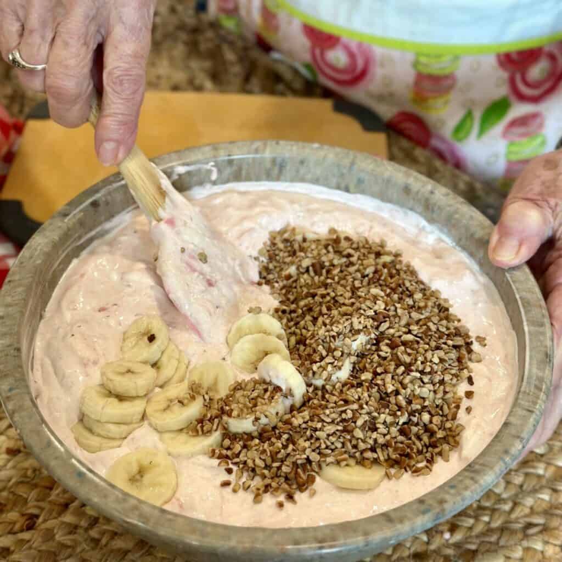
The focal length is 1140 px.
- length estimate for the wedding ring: 1.9 centimetres
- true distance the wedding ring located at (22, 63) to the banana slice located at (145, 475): 20.5 centimetres
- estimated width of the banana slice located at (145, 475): 3.2 centimetres
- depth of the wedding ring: 54.7 centimetres
